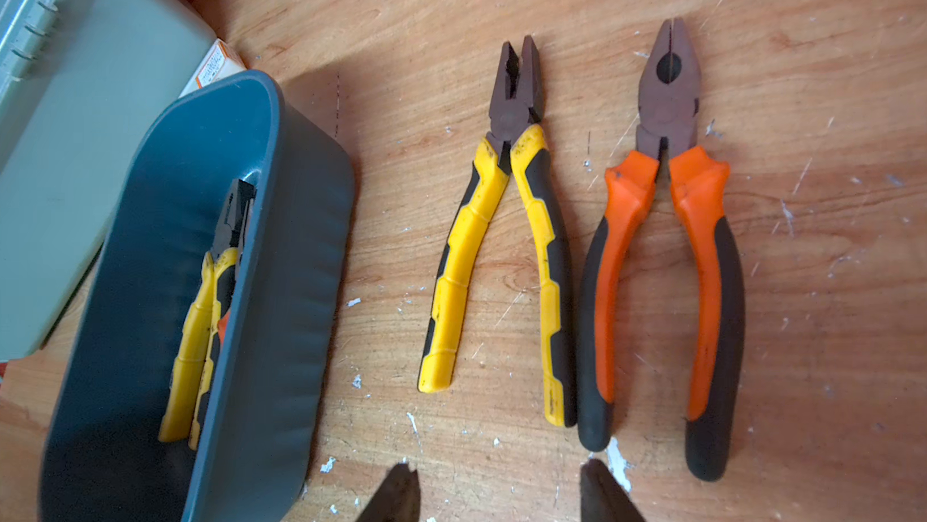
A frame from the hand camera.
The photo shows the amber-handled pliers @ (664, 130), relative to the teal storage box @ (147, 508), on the right.
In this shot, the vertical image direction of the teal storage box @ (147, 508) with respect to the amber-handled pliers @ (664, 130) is down.
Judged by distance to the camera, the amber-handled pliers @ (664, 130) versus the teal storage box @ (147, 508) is closer.
